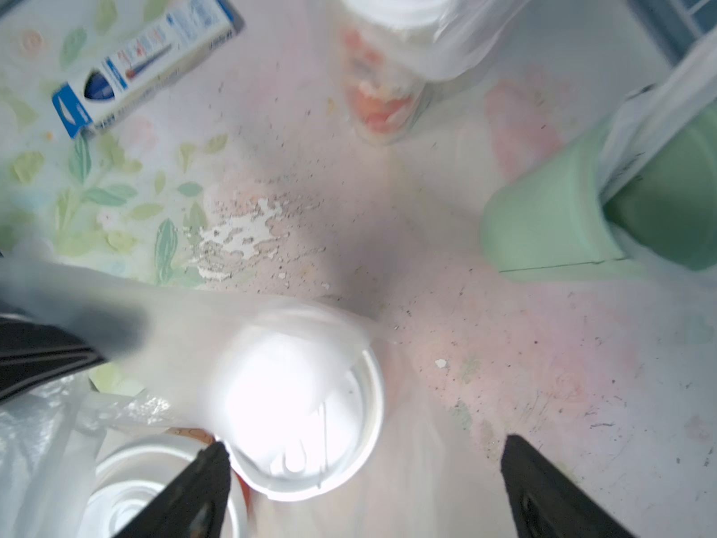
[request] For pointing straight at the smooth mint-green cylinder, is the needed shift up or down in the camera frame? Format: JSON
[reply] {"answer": "up"}
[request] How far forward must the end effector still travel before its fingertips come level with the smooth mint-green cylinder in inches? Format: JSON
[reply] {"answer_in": 6.2}
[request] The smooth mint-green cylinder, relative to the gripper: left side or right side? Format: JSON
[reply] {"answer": "right"}
